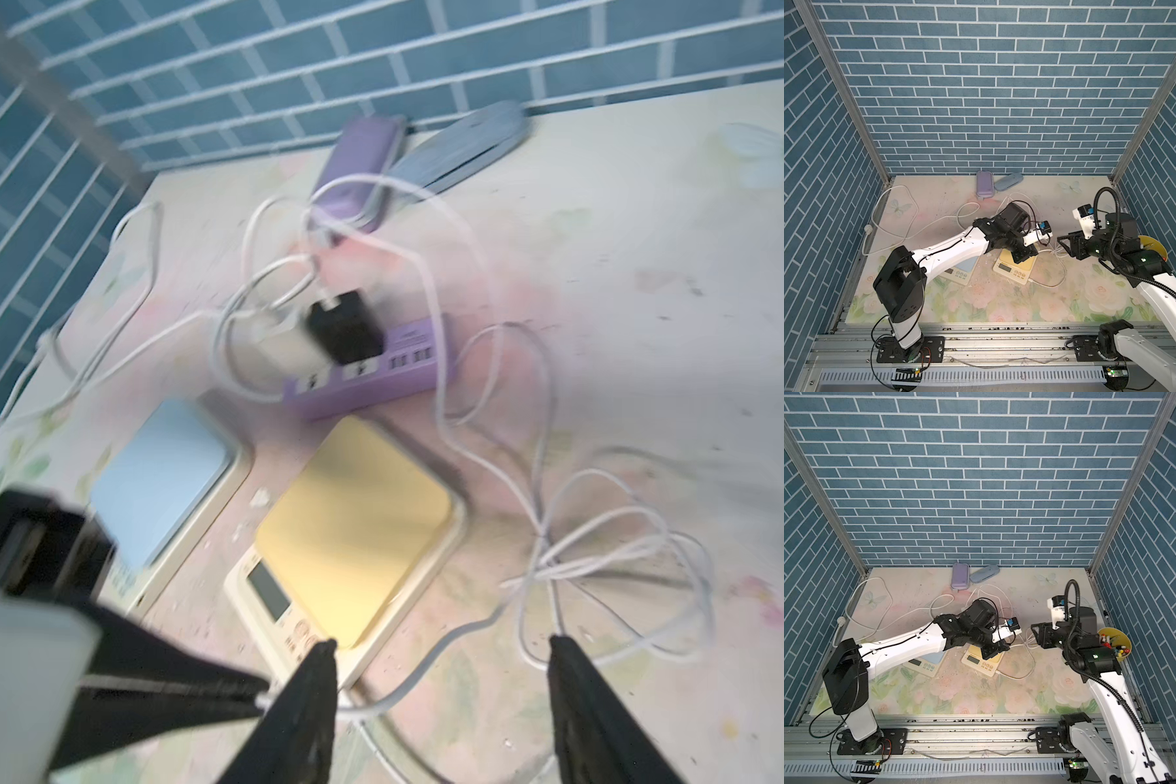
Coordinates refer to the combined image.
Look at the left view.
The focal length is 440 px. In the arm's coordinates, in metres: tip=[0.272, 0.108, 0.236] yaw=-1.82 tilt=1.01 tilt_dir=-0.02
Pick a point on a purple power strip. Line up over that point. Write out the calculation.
Purple power strip: at (375, 380)
Going straight down, the gripper lands at: (551, 666)
Error right in the picture ≈ -0.124 m
Error up in the picture ≈ 0.206 m
Picture right, in the arm's axes = (cos(yaw), sin(yaw)) = (cos(-1.82), sin(-1.82)) = (-0.247, -0.969)
Picture up, in the arm's axes = (-sin(yaw), cos(yaw)) = (0.969, -0.247)
Move = error right · picture right + error up · picture up = -0.124 · (-0.247, -0.969) + 0.206 · (0.969, -0.247) = (0.230, 0.069) m
Goal = tip + move = (0.272, 0.108) + (0.230, 0.069) = (0.502, 0.177) m
Length of the move = √(0.230² + 0.069²) = 0.240 m
Lined up to begin with (within 0.02 m)? 0.240 ≥ 0.02, so no
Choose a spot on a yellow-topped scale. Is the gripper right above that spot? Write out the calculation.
Yellow-topped scale: at (355, 523)
Going straight down, the gripper lands at: (551, 666)
Error right in the picture ≈ -0.129 m
Error up in the picture ≈ 0.087 m
Picture right, in the arm's axes = (cos(yaw), sin(yaw)) = (cos(-1.82), sin(-1.82)) = (-0.247, -0.969)
Picture up, in the arm's axes = (-sin(yaw), cos(yaw)) = (0.969, -0.247)
Move = error right · picture right + error up · picture up = -0.129 · (-0.247, -0.969) + 0.087 · (0.969, -0.247) = (0.116, 0.104) m
Goal = tip + move = (0.272, 0.108) + (0.116, 0.104) = (0.388, 0.212) m
Length of the move = √(0.116² + 0.104²) = 0.156 m
Lined up (within 0.02 m)? 0.156 ≥ 0.02, so no
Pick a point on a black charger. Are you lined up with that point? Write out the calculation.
Black charger: at (344, 325)
Going straight down, the gripper lands at: (551, 666)
Error right in the picture ≈ -0.132 m
Error up in the picture ≈ 0.231 m
Picture right, in the arm's axes = (cos(yaw), sin(yaw)) = (cos(-1.82), sin(-1.82)) = (-0.247, -0.969)
Picture up, in the arm's axes = (-sin(yaw), cos(yaw)) = (0.969, -0.247)
Move = error right · picture right + error up · picture up = -0.132 · (-0.247, -0.969) + 0.231 · (0.969, -0.247) = (0.256, 0.071) m
Goal = tip + move = (0.272, 0.108) + (0.256, 0.071) = (0.528, 0.179) m
Length of the move = √(0.256² + 0.071²) = 0.266 m
Lined up (within 0.02 m)? 0.266 ≥ 0.02, so no
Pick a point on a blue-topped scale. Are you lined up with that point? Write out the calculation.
Blue-topped scale: at (165, 487)
Going straight down, the gripper lands at: (551, 666)
Error right in the picture ≈ -0.334 m
Error up in the picture ≈ 0.134 m
Picture right, in the arm's axes = (cos(yaw), sin(yaw)) = (cos(-1.82), sin(-1.82)) = (-0.247, -0.969)
Picture up, in the arm's axes = (-sin(yaw), cos(yaw)) = (0.969, -0.247)
Move = error right · picture right + error up · picture up = -0.334 · (-0.247, -0.969) + 0.134 · (0.969, -0.247) = (0.212, 0.291) m
Goal = tip + move = (0.272, 0.108) + (0.212, 0.291) = (0.484, 0.399) m
Length of the move = √(0.212² + 0.291²) = 0.360 m
Lined up (within 0.02 m)? 0.360 ≥ 0.02, so no
